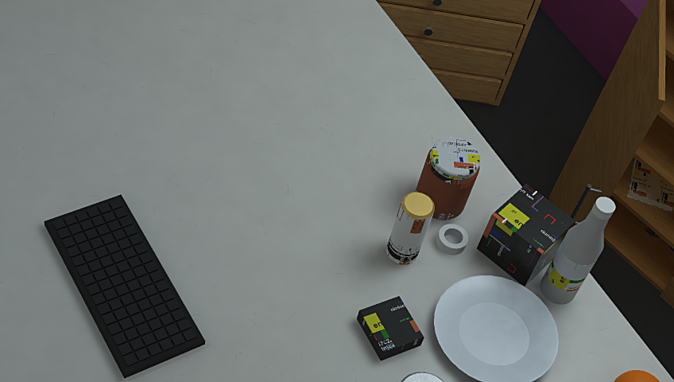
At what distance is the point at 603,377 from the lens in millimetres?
1726

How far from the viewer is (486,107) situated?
323.8 cm

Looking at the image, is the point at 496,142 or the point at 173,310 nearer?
the point at 173,310

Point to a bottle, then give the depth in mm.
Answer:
[577,255], 1695 mm

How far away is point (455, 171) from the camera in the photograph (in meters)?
1.775

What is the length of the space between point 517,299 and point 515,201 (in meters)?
0.158

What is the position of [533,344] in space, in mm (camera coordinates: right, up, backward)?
(310, -241, -1736)

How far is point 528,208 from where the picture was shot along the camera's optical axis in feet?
5.862

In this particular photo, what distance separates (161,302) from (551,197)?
1.605 m

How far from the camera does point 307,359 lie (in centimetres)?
166.4

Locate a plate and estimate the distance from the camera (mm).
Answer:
(496, 329), 1745 mm

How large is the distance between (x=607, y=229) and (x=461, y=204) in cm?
128.0

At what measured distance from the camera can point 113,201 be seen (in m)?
1.765

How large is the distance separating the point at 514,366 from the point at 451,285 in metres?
0.170

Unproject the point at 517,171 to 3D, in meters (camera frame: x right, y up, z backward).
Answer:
(0.507, 0.055, -3.101)

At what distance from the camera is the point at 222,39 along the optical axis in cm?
205.1

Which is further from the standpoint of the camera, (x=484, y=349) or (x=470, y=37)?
(x=470, y=37)

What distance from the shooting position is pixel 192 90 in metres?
1.961

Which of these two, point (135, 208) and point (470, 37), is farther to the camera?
point (470, 37)
